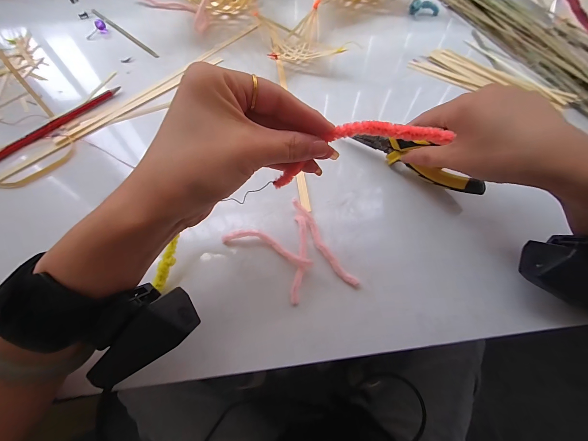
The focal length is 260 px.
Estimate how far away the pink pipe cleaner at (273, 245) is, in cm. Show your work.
Edges: (225, 235), (311, 261)
Actual size ≈ 8.2 cm
Size in the image = sqrt((311 - 225)^2 + (261 - 235)^2) = 90 px
Distance from the camera = focal length * actual size / size in the image = 260 * 8.2 / 90 = 23.7 cm
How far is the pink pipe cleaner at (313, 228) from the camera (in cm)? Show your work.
Edges: (294, 200), (357, 287)
Actual size ≈ 9.8 cm
Size in the image = sqrt((357 - 294)^2 + (287 - 200)^2) = 107 px
Distance from the camera = focal length * actual size / size in the image = 260 * 9.8 / 107 = 23.8 cm
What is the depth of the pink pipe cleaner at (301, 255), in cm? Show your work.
Edges: (302, 216), (297, 305)
Actual size ≈ 8.0 cm
Size in the image = sqrt((302 - 297)^2 + (305 - 216)^2) = 89 px
Distance from the camera = focal length * actual size / size in the image = 260 * 8.0 / 89 = 23.4 cm
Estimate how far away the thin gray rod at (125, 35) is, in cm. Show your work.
Edges: (91, 10), (158, 57)
Actual size ≈ 12.7 cm
Size in the image = sqrt((158 - 91)^2 + (57 - 10)^2) = 82 px
Distance from the camera = focal length * actual size / size in the image = 260 * 12.7 / 82 = 40.3 cm
